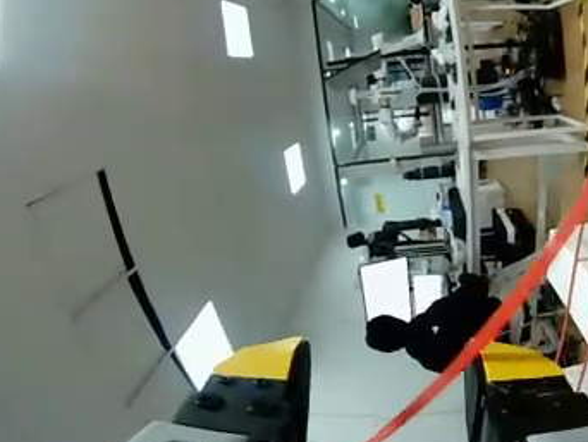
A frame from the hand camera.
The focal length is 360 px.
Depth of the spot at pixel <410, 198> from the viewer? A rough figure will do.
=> Depth: 233 in.
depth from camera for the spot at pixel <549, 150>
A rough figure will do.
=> That's 59 in.
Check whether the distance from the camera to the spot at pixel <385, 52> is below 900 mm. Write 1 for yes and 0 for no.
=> 0
